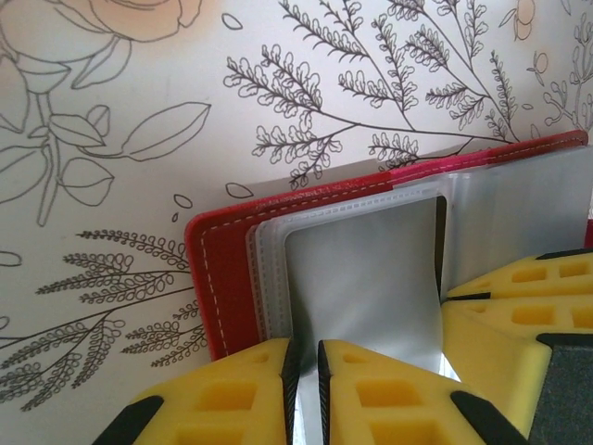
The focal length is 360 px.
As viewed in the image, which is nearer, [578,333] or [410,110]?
[578,333]

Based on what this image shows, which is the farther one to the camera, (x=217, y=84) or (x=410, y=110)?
(x=410, y=110)

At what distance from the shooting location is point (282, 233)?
8.5 cm

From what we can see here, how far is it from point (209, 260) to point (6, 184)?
40mm

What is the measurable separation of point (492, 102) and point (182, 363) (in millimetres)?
125

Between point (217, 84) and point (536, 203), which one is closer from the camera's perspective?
point (217, 84)

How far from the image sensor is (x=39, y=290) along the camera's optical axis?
72 mm

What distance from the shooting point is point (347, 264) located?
0.324ft

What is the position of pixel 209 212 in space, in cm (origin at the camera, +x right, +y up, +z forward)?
(-2.1, 0.2, 8.3)

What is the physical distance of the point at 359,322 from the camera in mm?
104

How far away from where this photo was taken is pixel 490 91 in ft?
0.39

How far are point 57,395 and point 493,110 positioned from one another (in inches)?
5.81

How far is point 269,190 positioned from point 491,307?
0.238ft

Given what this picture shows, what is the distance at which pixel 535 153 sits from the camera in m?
0.13

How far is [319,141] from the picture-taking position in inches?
3.69

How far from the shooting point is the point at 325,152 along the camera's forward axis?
3.76 inches

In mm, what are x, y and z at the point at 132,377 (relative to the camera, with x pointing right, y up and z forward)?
(-39, -36, 84)

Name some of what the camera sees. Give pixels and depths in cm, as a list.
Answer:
- upright grey leaf (365, 269): 10.2 cm
